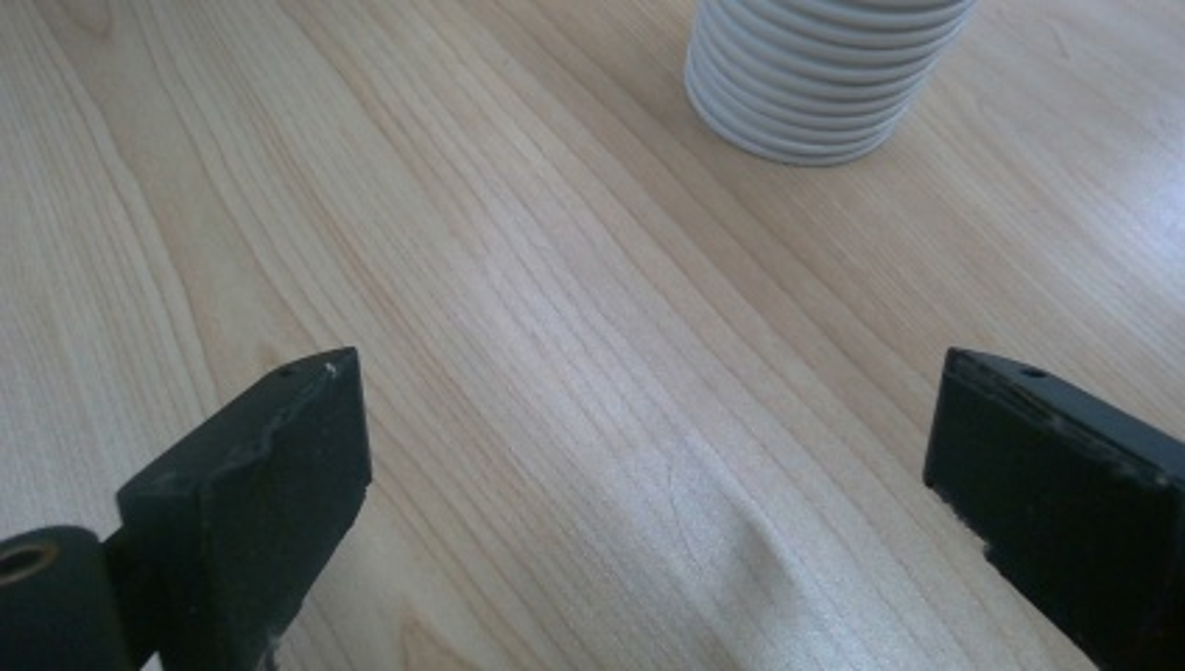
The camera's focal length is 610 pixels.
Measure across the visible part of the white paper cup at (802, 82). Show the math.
Physical span ≈ 6.7 cm
Edges: (686, 82), (920, 82)
Span in pixels = 920 - 686 = 234 px
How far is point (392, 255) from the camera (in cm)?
16.3
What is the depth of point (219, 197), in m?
0.169
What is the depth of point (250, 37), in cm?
20.1
